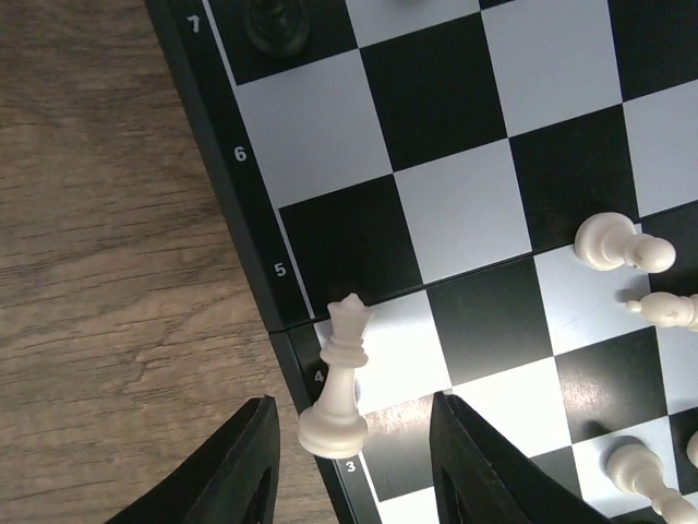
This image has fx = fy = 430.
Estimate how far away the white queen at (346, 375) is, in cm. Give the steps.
Actual span ≈ 4.0 cm
Edges: (325, 456), (365, 306)
Span in the image = sqrt((365 - 325)^2 + (456 - 306)^2) = 155 px
Distance from the camera = focal length * actual span / span in the image = 430 * 4.0 / 155 = 11.1 cm
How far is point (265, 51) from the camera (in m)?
0.102
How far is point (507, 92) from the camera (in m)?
0.109
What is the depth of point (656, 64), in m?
0.110
